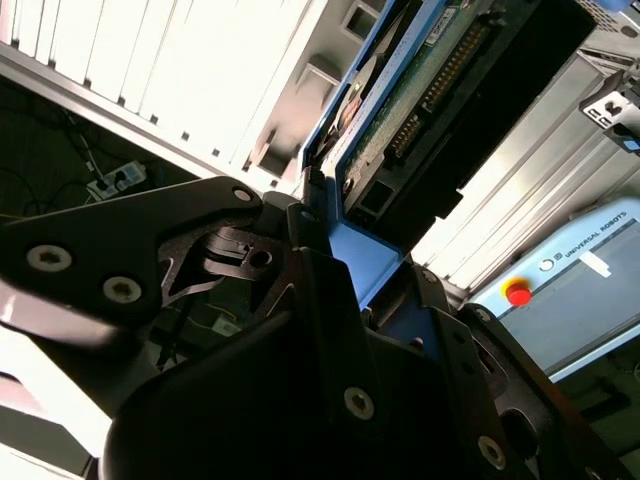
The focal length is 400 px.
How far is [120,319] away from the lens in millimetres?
64

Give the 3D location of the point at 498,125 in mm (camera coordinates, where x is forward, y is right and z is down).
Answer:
(110, 50, -32)

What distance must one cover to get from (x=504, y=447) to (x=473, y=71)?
9.2 centimetres

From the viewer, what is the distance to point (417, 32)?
13.9 centimetres

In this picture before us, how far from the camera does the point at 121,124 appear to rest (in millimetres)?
469

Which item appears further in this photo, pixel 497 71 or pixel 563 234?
pixel 563 234

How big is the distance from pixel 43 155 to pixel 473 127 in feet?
5.45

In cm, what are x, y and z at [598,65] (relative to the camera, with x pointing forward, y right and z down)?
(39.4, 28.2, -17.4)

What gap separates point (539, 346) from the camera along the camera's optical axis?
1.924ft

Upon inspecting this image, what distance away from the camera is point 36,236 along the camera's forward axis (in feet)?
0.23

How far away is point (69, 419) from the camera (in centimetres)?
6.7

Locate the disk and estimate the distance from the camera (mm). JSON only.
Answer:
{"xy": [439, 90], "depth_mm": 114}

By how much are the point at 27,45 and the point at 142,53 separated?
127 millimetres

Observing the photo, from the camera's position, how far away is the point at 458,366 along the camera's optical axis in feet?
0.29

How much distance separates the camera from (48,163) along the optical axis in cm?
140.7

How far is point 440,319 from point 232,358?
5.7cm

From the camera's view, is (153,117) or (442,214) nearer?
(442,214)
